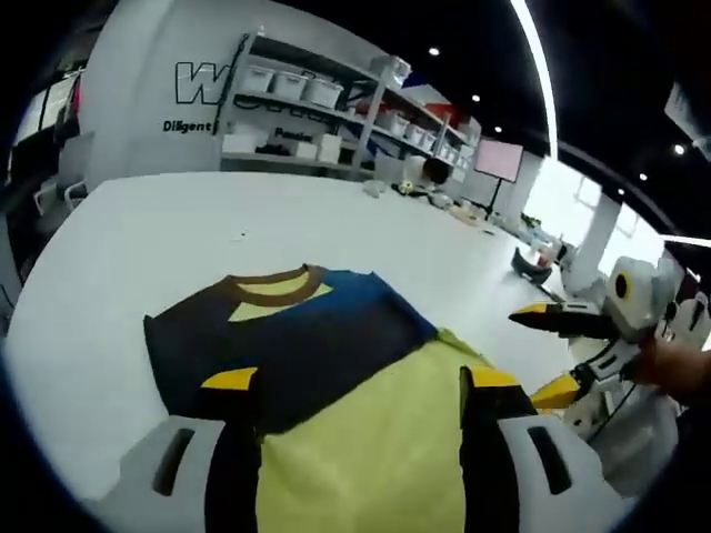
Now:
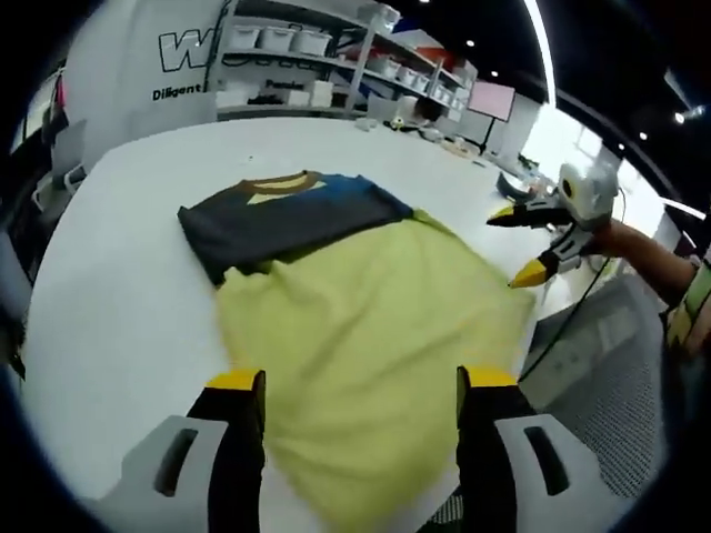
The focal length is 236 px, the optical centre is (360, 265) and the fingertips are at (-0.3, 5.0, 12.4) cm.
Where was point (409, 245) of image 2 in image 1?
[434, 386]
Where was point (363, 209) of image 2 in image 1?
[377, 333]
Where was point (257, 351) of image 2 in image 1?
out of view
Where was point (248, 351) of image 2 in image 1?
out of view
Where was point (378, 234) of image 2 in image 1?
[396, 374]
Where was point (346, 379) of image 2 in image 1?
out of view
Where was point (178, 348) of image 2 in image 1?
out of view
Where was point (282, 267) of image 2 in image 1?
[278, 441]
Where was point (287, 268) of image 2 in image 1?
[283, 441]
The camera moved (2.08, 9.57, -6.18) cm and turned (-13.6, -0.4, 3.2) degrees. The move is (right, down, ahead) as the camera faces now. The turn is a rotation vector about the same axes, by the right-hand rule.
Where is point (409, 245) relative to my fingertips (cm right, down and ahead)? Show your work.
Match in image 1: (434, 386)
Lens distortion: too large to triangulate
Depth ≈ 30.9 cm
Right of the camera = (x - centre x) * depth / focal length = (409 - 360) * 30.9 / 236 = 6.4 cm
Down from the camera = (y - centre y) * depth / focal length = (245 - 265) * 30.9 / 236 = -2.6 cm
Offset = (right, down, depth) - fingertips = (6.4, -2.6, 30.9) - (-0.3, 5.0, 12.4) = (6.7, -7.6, 18.5) cm
Between the fingers? no
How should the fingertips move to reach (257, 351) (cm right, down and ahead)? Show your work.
Match in image 1: out of view, so can't triangulate
Depth ≈ 15.1 cm
Right of the camera ≈ -7.5 cm
Down from the camera ≈ 6.2 cm
Offset = (right, down, depth) - fingertips = (-7.5, 6.2, 15.1) - (-0.3, 5.0, 12.4) = (-7.2, 1.2, 2.7) cm
Between the fingers? no
